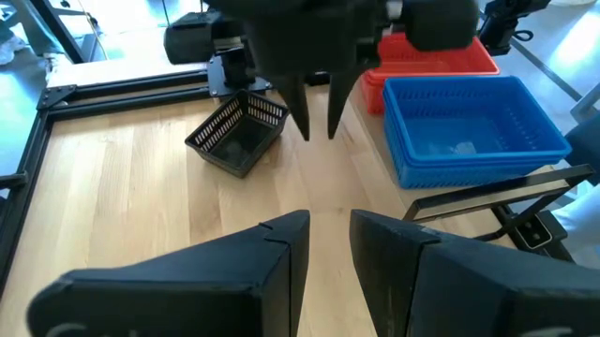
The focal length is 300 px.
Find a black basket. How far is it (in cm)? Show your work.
Location: (234, 136)
Edge pixels: (216, 109), (265, 150)
Size in pixels = √((265 - 216)² + (150 - 109)²) = 64 px
Physical size ≈ 12.1 cm
Depth = focal length · physical size / size in pixels = 300 · 12.1 / 64 = 56.7 cm
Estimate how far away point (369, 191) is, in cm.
52.4
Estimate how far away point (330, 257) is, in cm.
45.1
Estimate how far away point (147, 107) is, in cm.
65.3
